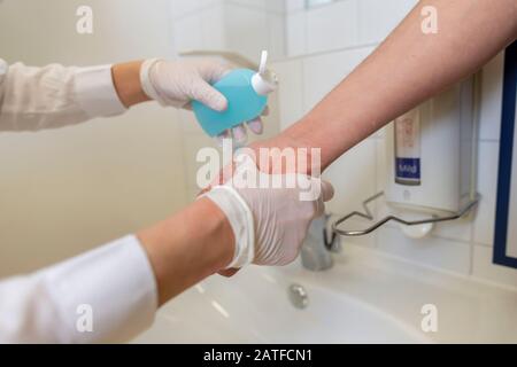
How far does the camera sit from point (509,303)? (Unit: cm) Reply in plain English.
The camera sees point (509,303) at a depth of 62.9cm.
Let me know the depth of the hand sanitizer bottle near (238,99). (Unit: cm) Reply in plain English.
Seen from the camera, the hand sanitizer bottle near (238,99) lies at a depth of 60.1cm.
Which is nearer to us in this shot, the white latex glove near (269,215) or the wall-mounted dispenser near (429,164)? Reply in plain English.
Of the white latex glove near (269,215) and the wall-mounted dispenser near (429,164), the lower depth value goes to the white latex glove.
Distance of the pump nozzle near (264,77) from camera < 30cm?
No
